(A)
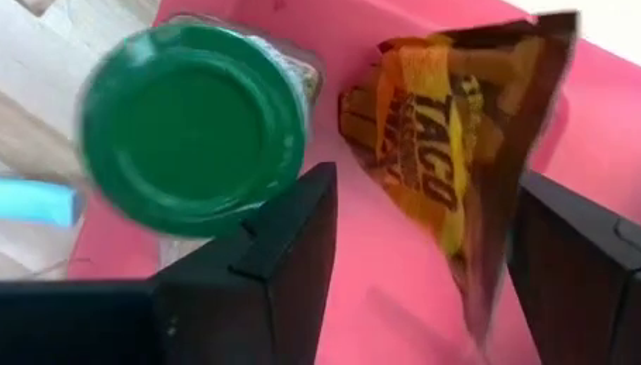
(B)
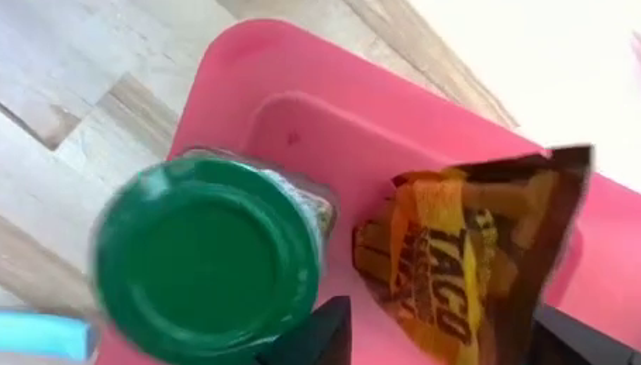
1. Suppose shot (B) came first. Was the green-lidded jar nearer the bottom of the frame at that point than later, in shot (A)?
yes
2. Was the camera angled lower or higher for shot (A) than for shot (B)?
lower
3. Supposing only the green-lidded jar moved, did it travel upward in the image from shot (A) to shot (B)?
no
